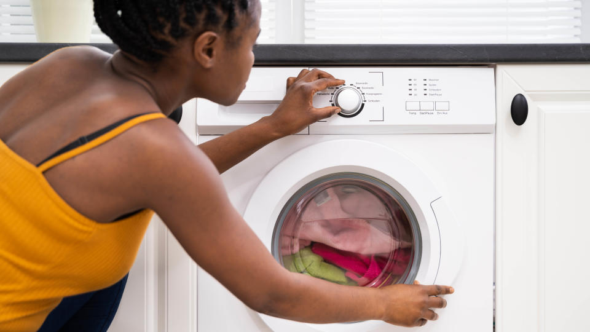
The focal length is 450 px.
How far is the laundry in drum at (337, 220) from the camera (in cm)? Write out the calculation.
Edge pixels: (279, 242), (411, 242)
Actual size ~ 29.4 cm
Size in pixels = 411 - 279 = 132 px
Distance from the camera = focal length * actual size / size in pixels = 450 * 29.4 / 132 = 100.2 cm
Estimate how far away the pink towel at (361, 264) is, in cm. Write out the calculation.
Edge pixels: (311, 250), (411, 256)
Actual size ~ 22.6 cm
Size in pixels = sqrt((411 - 311)**2 + (256 - 250)**2) = 100 px
Distance from the camera = focal length * actual size / size in pixels = 450 * 22.6 / 100 = 101.7 cm
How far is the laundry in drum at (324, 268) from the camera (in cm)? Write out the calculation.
Edge pixels: (283, 263), (356, 282)
Actual size ~ 16.9 cm
Size in pixels = sqrt((356 - 283)**2 + (282 - 263)**2) = 75 px
Distance from the camera = focal length * actual size / size in pixels = 450 * 16.9 / 75 = 101.4 cm
